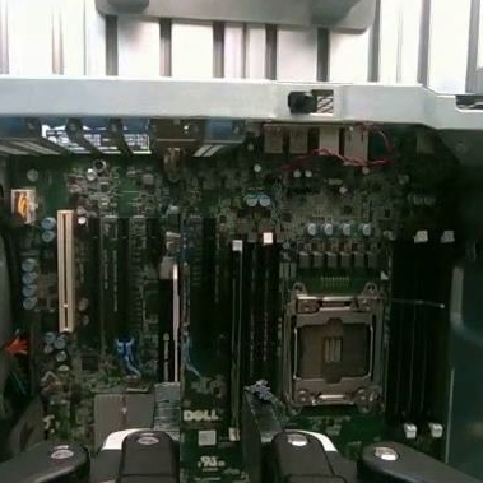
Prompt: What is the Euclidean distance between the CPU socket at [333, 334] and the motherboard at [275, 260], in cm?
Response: Looks like 7.3 centimetres.

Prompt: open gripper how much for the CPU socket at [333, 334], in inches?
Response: 2.9 inches wide.

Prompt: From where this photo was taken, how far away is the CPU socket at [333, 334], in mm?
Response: I'd say 377 millimetres.

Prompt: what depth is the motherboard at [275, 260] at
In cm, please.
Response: Depth: 36.8 centimetres.

